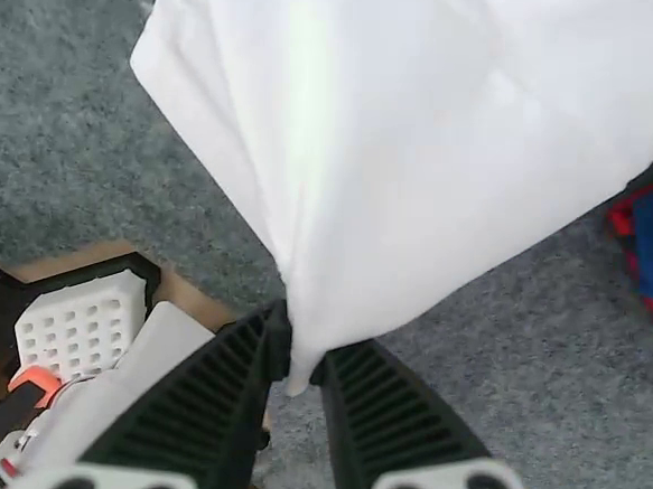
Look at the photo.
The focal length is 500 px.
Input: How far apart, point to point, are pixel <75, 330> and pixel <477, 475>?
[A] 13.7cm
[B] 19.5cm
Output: B
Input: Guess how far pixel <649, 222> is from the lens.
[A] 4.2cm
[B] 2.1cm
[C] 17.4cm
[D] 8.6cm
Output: C
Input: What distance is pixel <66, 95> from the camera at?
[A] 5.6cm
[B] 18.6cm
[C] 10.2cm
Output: B
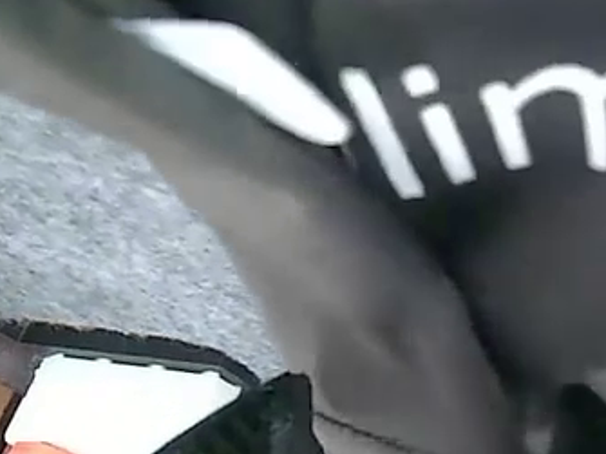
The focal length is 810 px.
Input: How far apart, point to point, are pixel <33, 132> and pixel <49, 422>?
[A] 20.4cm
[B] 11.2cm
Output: B
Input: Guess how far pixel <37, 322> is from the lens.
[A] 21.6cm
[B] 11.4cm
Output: A
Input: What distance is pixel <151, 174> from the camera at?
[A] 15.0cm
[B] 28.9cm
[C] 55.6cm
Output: A
